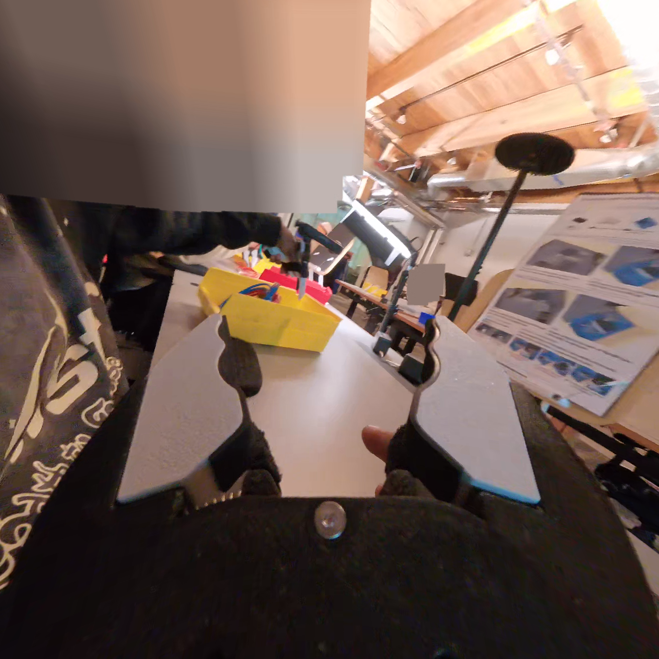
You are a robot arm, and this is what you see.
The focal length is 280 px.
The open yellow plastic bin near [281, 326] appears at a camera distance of 605 mm.
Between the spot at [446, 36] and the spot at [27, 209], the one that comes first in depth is the spot at [27, 209].
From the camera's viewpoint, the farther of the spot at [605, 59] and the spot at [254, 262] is the spot at [605, 59].
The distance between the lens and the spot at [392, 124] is 4760 mm.
